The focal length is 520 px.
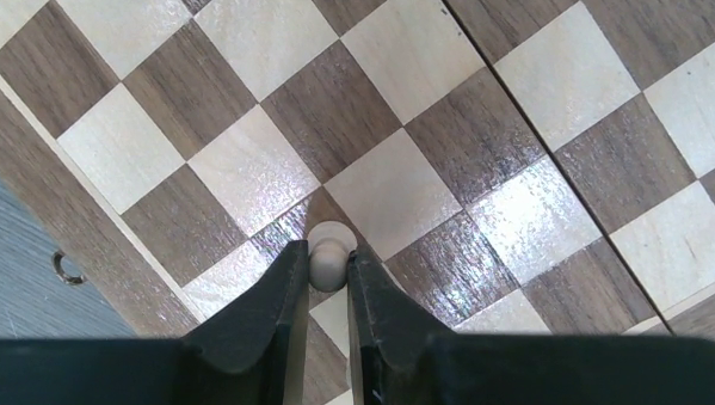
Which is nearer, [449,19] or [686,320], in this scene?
[449,19]

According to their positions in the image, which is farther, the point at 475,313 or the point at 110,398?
the point at 475,313

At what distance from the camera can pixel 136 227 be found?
0.164 m

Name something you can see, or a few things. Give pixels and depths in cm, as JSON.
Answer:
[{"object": "pale pawn", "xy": [328, 253], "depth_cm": 14.3}, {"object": "board", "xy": [553, 65], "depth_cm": 14.3}]

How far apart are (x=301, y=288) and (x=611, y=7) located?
0.110 metres

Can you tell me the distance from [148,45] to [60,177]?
0.172ft

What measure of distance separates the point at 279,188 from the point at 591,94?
0.305 feet

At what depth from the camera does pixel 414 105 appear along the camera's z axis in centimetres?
14.8

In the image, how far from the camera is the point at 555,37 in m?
0.141

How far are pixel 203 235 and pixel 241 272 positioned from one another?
0.017 metres

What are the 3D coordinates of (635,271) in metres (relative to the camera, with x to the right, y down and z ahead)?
(0.083, 0.021, 0.158)

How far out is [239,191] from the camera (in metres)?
0.158

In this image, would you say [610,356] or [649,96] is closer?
[610,356]

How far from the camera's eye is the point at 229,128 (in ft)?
0.501

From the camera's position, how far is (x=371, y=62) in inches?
5.71

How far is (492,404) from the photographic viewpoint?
3.2 centimetres

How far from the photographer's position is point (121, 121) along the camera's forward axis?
154mm

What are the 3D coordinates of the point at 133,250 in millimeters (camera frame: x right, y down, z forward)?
(-73, 16, 166)
